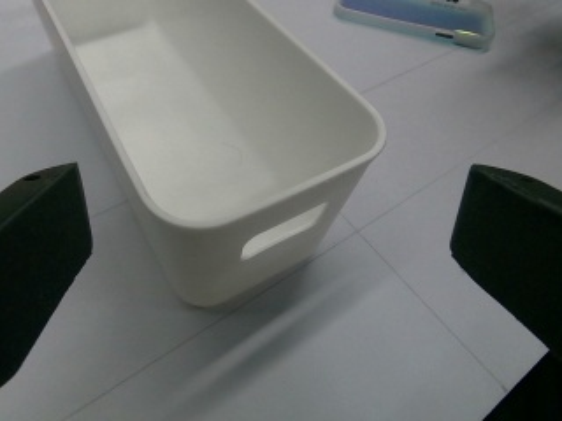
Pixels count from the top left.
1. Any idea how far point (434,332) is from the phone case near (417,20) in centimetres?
30.7 centimeters
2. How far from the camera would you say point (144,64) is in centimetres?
29.6 centimeters
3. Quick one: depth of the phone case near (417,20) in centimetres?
38.0 centimeters
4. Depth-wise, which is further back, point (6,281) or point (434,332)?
Point (434,332)
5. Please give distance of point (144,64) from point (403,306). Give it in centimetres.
25.7 centimeters
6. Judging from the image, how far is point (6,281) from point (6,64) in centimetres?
30.5 centimeters
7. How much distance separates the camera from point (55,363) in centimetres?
17.1 centimeters
